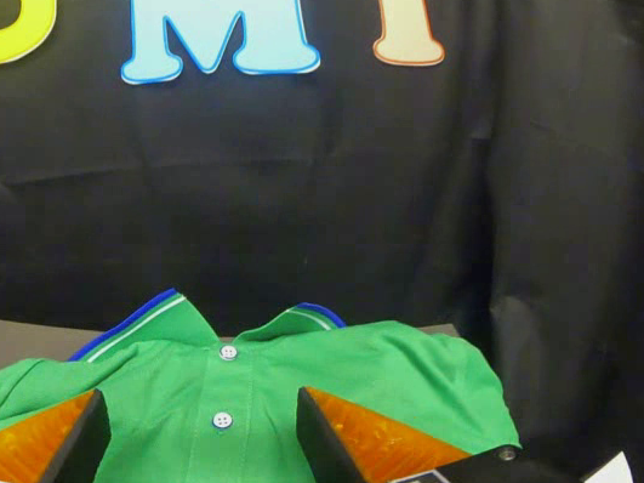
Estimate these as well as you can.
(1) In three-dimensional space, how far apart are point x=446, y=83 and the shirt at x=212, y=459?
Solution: 78 centimetres.
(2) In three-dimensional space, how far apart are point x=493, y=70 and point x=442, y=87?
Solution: 13 centimetres.
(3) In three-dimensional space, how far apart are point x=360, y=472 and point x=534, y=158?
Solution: 77 centimetres.
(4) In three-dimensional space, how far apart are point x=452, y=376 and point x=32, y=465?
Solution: 19 centimetres.
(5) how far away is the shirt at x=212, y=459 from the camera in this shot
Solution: 14 centimetres.
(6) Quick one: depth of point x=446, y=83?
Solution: 70 centimetres.
